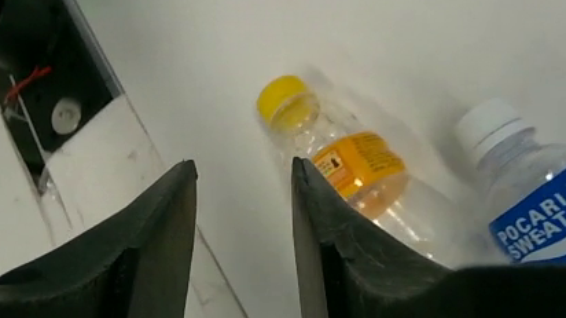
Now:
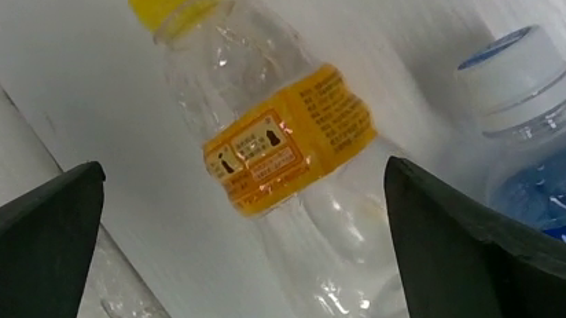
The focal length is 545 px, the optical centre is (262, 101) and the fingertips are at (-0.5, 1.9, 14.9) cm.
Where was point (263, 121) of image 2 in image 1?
[329, 154]
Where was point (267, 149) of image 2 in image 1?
[332, 169]
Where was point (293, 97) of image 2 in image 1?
[347, 141]
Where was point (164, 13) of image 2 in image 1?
[274, 108]
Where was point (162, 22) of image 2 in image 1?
[274, 114]
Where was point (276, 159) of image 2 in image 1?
[337, 174]
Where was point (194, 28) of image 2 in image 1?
[292, 117]
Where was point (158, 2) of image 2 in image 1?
[272, 102]
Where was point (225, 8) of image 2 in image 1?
[312, 106]
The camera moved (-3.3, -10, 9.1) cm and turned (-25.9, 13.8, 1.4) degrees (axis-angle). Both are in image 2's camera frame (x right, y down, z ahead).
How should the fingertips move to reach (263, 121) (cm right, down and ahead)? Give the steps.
Match in image 1: (329, 154)
Lens distortion: small
Without the rotation = (329, 154) rotated by (25.9, -13.8, -1.4) degrees = (193, -102)
Disparity in y = -102 - 121 = -223 px
Pixels from centre = -102 - 101 = -203 px
Depth = (focal length * move down - pixels from centre * move ahead) / disparity = (545 * (-10) - (-203) * 9.1) / (-223) = (-5450 - (-1847.3)) / (-223) = -3602.7 / (-223) = 16.2 cm
Right of the camera = (x - centre x) * depth / focal length = (263 - 262) * 16.2 / 545 = 0.0 cm
Down from the camera = (y - centre y) * depth / focal length = (121 - 101) * 16.2 / 545 = 0.6 cm
From the fingertips = (right, down, depth) - fingertips = (0.0, 0.6, 16.2) - (-0.5, 1.9, 14.9) = (0.5, -1.3, 1.3) cm
Would the fingertips close on that exact spot? no
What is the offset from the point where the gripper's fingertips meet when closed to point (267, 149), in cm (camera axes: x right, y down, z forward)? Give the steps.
Match in image 1: (332, 169)
Lens distortion: small
Without the rotation = (332, 169) rotated by (25.9, -13.8, -1.4) degrees = (196, -86)
Disparity in y = -86 - 149 = -235 px
Pixels from centre = -86 - 101 = -187 px
Depth = (focal length * move down - pixels from centre * move ahead) / disparity = (545 * (-10) - (-187) * 9.1) / (-235) = (-5450 - (-1701.7)) / (-235) = -3748.3 / (-235) = 16.0 cm
Right of the camera = (x - centre x) * depth / focal length = (267 - 262) * 16.0 / 545 = 0.1 cm
Down from the camera = (y - centre y) * depth / focal length = (149 - 101) * 16.0 / 545 = 1.4 cm
From the fingertips = (right, down, depth) - fingertips = (0.1, 1.4, 16.0) - (-0.5, 1.9, 14.9) = (0.6, -0.5, 1.1) cm
Would the fingertips close on that exact spot? maybe
